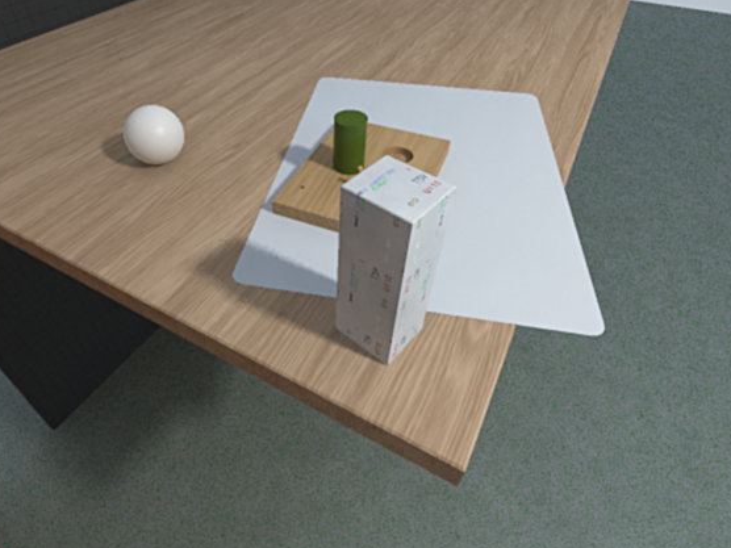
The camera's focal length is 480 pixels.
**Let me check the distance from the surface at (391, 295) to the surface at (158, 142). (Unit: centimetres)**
34.3 centimetres

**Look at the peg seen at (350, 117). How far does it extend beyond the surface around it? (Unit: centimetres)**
6.0 centimetres

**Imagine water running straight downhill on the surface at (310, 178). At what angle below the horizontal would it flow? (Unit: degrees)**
0°

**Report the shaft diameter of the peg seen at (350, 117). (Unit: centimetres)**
3.6 centimetres

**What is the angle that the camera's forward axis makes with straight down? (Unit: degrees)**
43°

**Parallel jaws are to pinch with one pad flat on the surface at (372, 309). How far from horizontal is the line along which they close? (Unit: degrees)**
0°

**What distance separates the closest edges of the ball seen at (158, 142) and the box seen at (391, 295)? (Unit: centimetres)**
28.8 centimetres

